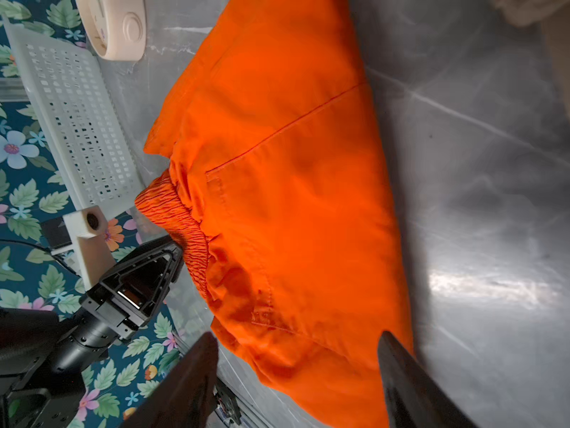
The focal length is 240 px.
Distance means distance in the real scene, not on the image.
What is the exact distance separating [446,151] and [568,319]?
82mm

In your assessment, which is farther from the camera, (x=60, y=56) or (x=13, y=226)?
(x=13, y=226)

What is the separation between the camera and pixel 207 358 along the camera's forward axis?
8.6cm

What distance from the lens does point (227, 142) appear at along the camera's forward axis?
170 mm

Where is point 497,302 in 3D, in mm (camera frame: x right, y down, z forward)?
(103, 40, 112)

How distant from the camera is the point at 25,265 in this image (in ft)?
2.05

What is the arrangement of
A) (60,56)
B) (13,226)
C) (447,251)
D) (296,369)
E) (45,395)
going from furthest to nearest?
(13,226) → (60,56) → (45,395) → (296,369) → (447,251)

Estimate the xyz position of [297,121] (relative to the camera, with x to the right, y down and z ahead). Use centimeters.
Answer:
(0.7, -4.7, 12.6)

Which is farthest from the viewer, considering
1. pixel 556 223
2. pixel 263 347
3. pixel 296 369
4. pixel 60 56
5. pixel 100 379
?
pixel 100 379

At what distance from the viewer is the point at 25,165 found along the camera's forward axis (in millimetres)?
633

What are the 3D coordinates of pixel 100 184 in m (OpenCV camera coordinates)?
(-0.326, -0.050, 0.437)

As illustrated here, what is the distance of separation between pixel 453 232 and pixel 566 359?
6.6 centimetres

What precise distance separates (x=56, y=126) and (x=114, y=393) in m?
0.70

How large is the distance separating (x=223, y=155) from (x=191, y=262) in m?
0.15

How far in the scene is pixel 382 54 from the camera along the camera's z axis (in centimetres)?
11.3

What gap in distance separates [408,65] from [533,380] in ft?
0.50

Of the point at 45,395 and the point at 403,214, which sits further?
the point at 45,395

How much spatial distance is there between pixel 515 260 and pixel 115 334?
0.36 metres

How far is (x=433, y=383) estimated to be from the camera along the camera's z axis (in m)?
0.07

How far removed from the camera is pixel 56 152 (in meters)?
0.39

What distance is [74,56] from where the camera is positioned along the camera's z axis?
434 millimetres

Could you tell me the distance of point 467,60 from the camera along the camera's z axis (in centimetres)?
9.2
